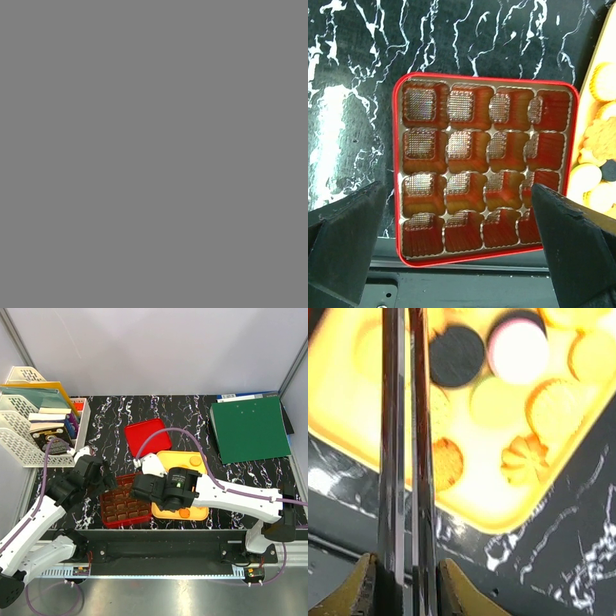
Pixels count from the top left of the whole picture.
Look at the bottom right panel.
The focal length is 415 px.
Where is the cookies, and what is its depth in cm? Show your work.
Location: (537, 350)
Edges: (517, 309), (517, 383)
Size in the image = 383 − 309 = 74 px
Actual size ≈ 5.2 cm
Distance from the camera = focal length × actual size ÷ size in the image = 415 × 5.2 ÷ 74 = 29.2 cm
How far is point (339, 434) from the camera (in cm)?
31.1
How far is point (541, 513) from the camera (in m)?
0.379
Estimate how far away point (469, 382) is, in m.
0.309
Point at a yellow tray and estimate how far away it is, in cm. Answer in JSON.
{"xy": [495, 522], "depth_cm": 36.4}
